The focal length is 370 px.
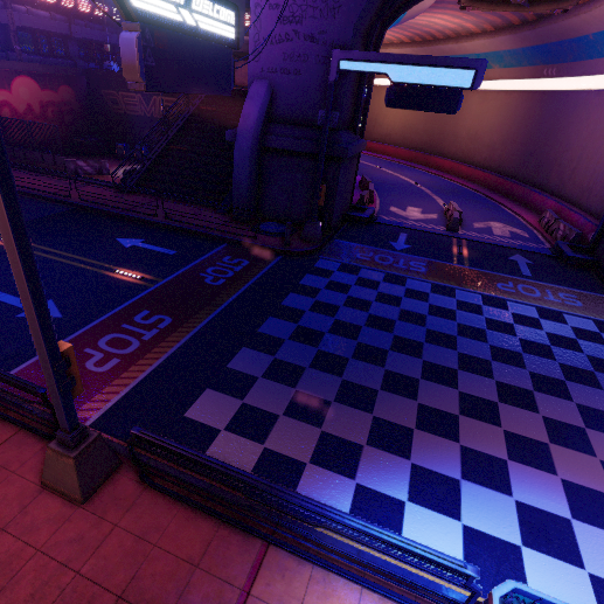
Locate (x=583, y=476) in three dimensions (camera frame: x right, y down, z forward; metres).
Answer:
(5.51, 3.43, 7.55)

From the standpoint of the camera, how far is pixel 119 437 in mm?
6898

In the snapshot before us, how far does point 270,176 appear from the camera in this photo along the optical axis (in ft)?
61.4

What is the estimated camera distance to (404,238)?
1979cm

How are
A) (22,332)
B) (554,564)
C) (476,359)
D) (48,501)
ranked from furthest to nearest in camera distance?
(476,359), (22,332), (554,564), (48,501)

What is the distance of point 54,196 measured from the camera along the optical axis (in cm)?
1919

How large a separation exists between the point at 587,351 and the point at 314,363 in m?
8.61

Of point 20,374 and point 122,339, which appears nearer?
point 20,374

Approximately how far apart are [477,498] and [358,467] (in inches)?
84.2

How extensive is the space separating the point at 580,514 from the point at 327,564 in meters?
4.82

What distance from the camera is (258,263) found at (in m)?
14.9

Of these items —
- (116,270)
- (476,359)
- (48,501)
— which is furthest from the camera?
(116,270)

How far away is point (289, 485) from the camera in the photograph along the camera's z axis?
21.3 ft

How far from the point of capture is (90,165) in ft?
78.2

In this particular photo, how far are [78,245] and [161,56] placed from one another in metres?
11.6

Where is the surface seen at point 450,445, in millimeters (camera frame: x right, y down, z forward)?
(3039, 2976, 7797)

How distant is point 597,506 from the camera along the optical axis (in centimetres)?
697

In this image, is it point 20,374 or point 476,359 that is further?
point 476,359

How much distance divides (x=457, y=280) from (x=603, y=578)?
36.5ft

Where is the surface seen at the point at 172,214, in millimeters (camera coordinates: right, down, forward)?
(-6221, -4157, 17651)

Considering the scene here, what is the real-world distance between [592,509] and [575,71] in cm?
2997

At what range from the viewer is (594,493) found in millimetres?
7211

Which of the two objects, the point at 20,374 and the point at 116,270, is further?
the point at 116,270
